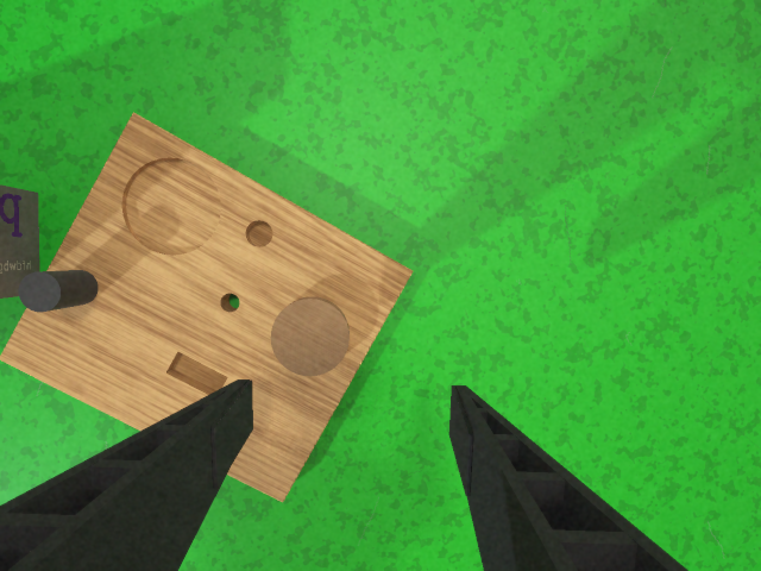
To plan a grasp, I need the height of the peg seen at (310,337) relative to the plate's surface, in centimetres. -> 1.0 cm
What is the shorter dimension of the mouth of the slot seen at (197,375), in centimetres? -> 1.0 cm
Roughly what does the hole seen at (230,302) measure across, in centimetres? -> 0.8 cm
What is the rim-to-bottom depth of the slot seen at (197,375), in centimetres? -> 0.8 cm
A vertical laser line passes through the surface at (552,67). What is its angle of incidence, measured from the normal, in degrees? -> 0 degrees
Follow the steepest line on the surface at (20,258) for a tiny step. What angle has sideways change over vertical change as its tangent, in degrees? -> 0 degrees
